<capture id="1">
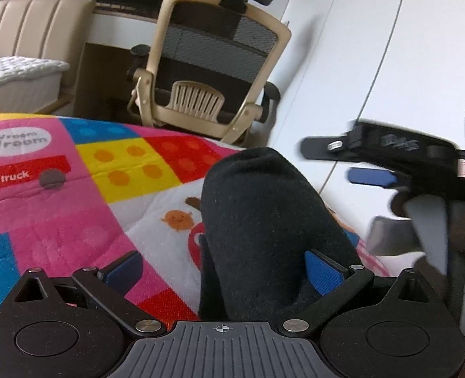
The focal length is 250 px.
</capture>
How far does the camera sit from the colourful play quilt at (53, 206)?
The camera is 6.8 in from the colourful play quilt at (53, 206).
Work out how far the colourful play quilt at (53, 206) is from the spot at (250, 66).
Straight line: 33.8 in.
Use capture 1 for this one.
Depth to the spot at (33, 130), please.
The camera is 9.0 in from the spot at (33, 130).
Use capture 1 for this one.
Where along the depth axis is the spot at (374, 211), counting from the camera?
Somewhere near 17.5 in.
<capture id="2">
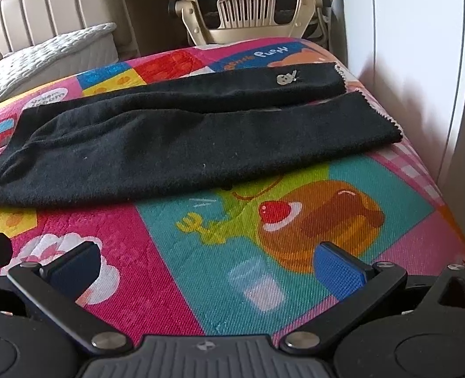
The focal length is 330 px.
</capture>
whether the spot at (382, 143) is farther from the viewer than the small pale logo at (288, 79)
Nope
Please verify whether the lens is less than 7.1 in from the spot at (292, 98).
Nope
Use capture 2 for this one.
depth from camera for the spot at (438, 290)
The camera is 2.8 in from the spot at (438, 290).
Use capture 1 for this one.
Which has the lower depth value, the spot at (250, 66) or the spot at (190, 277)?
Should be the spot at (190, 277).
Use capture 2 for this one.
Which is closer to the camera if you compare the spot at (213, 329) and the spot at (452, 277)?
The spot at (452, 277), I think.
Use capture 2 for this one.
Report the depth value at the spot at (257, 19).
Approximately 37.7 in.
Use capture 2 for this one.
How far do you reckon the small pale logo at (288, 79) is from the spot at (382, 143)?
About 6.8 in, straight-line.
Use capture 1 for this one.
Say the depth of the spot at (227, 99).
The depth is 36.3 in.
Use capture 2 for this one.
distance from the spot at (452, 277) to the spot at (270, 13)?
Just about 41.0 in.
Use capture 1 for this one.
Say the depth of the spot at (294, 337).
It's 2.2 in away.
